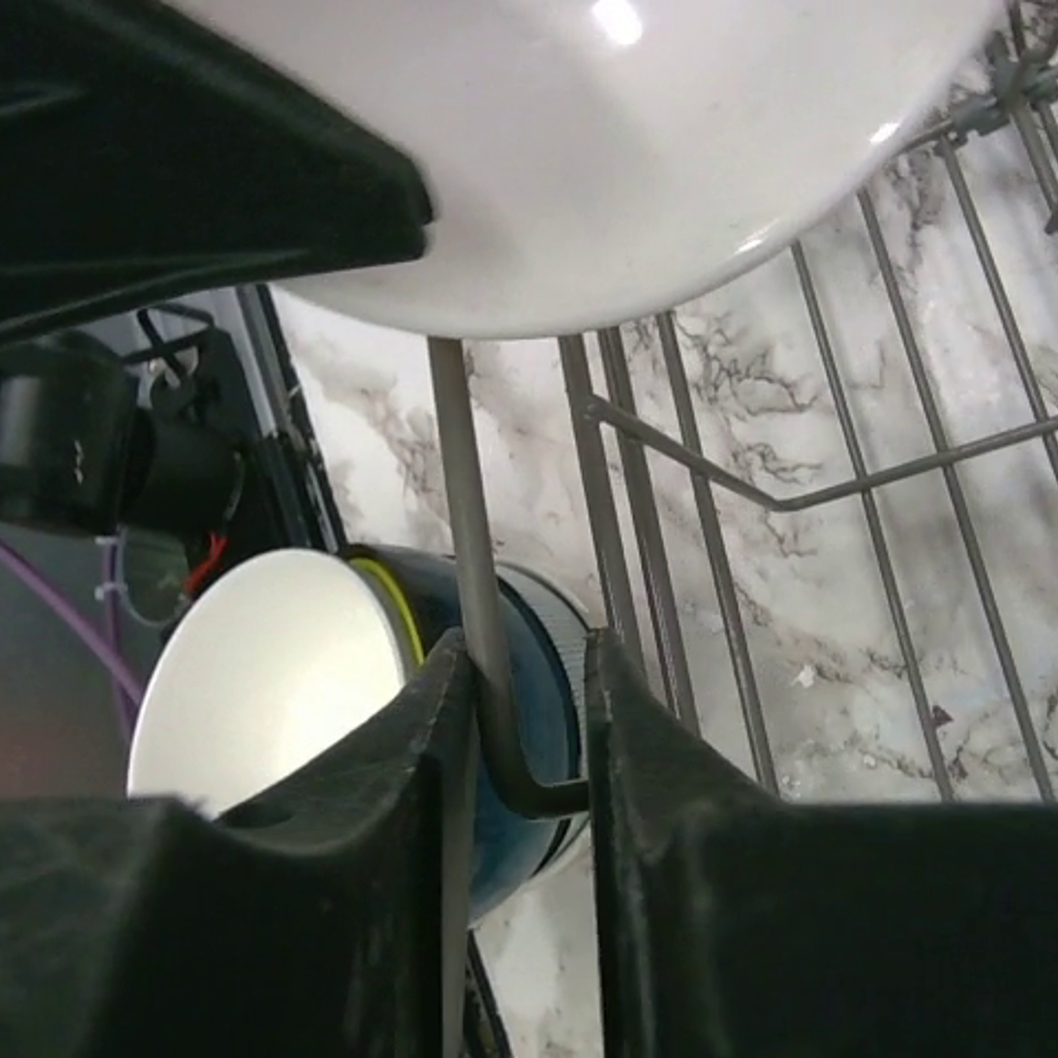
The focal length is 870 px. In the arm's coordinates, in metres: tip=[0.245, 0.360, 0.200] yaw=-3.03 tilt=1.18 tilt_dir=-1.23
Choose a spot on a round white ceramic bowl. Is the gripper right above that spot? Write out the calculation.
Round white ceramic bowl: at (618, 153)
Where the gripper would land: (826, 697)
Offset right in the picture ≈ 0.032 m (as if seen from straight overhead; perspective puts the point's pixel left of the landing spot)
Offset up in the picture ≈ 0.067 m
Picture right, in the arm's axes = (cos(yaw), sin(yaw)) = (cos(-3.03), sin(-3.03)) = (-0.994, -0.111)
Picture up, in the arm's axes = (-sin(yaw), cos(yaw)) = (0.111, -0.994)
Move = offset right × picture right + offset up × picture up = 0.032 × (-0.994, -0.111) + 0.067 × (0.111, -0.994) = (-0.024, -0.070) m
New position = tip + move = (0.245, 0.360) + (-0.024, -0.070) = (0.221, 0.290) m
Distance to move = √((-0.024)² + (-0.070)²) = 0.074 m
Lined up (within 0.02 m)? 0.074 ≥ 0.02, so no
